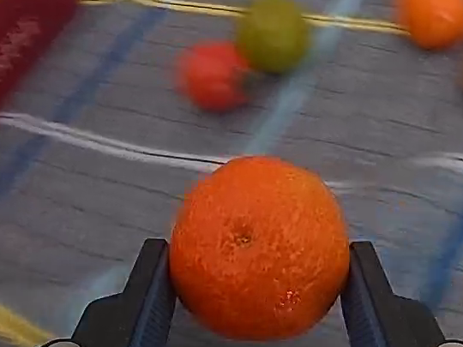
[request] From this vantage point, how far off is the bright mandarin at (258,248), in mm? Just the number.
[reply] 103
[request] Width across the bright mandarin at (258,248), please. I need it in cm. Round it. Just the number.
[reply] 4
